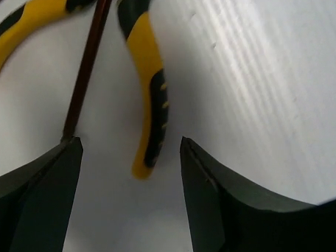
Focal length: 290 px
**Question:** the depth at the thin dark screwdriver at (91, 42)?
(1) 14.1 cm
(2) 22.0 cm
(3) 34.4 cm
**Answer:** (1)

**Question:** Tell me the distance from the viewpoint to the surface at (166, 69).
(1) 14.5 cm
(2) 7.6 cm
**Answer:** (1)

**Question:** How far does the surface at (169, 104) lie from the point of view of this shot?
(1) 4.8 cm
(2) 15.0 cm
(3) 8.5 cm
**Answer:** (2)

